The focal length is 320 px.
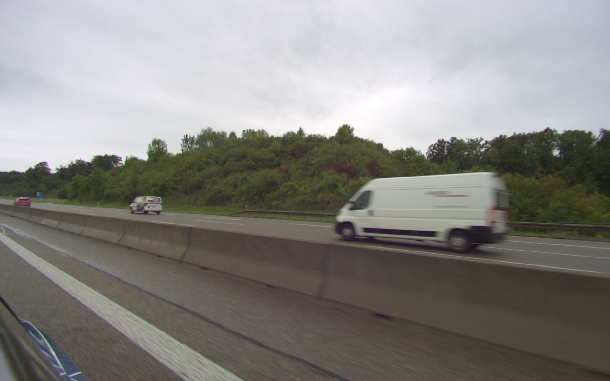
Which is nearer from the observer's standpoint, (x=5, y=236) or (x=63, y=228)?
(x=5, y=236)

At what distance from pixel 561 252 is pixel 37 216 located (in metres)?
24.9

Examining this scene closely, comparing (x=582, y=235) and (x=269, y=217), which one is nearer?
(x=582, y=235)

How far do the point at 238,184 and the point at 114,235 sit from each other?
3509 centimetres

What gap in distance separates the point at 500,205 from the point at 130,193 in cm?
6828

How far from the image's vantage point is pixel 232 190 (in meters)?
45.3

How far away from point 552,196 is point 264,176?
1334 inches

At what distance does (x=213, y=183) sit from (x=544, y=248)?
47.3 metres

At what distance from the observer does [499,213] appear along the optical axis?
9.04 meters

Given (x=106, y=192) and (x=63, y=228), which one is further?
(x=106, y=192)

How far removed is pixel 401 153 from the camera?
137ft

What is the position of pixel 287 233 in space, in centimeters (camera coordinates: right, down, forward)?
(-61, 205, 1529)

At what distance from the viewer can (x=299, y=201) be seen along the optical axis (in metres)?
34.7

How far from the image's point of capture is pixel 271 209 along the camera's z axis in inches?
1474

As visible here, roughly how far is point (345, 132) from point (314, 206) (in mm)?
20301

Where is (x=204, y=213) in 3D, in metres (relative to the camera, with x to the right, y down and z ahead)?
(-11.77, 2.88, 39.07)

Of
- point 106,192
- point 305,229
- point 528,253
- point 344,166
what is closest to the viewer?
point 528,253

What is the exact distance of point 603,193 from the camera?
7.69 metres

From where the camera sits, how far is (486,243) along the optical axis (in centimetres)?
925

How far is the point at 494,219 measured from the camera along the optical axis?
30.0ft

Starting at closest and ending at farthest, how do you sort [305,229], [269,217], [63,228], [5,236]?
1. [5,236]
2. [63,228]
3. [305,229]
4. [269,217]

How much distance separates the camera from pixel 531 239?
28.0 ft

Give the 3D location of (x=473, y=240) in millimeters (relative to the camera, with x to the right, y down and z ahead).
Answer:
(5168, 1494, 9477)
